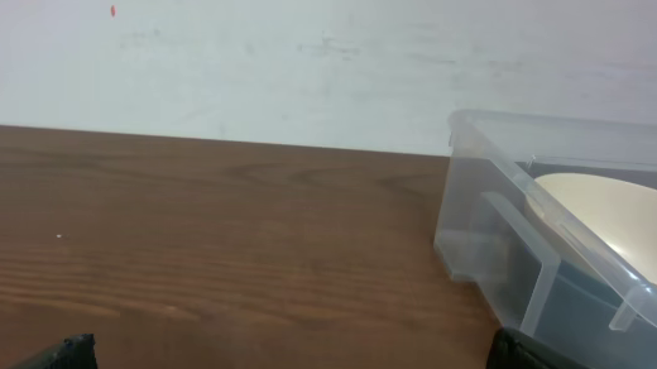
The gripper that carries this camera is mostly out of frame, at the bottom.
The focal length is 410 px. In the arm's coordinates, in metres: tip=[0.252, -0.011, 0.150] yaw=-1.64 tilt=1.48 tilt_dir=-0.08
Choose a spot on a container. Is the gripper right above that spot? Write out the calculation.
Container: pixel (566, 293)
Going straight down, the gripper lands: below the picture
Offset right in the picture ~ 0.175 m
Offset up in the picture ~ 0.114 m
Picture right, in the arm's axes = (cos(yaw), sin(yaw)) = (cos(-1.64), sin(-1.64)) = (-0.069, -0.998)
Picture up, in the arm's axes = (-sin(yaw), cos(yaw)) = (0.998, -0.069)
Move = offset right * picture right + offset up * picture up = 0.175 * (-0.069, -0.998) + 0.114 * (0.998, -0.069) = (0.102, -0.183) m
Goal = tip + move = (0.252, -0.011) + (0.102, -0.183) = (0.354, -0.194) m
Length of the move = sqrt(0.102**2 + (-0.183)**2) = 0.210 m
Lined up (within 0.02 m)? 0.210 >= 0.02, so no
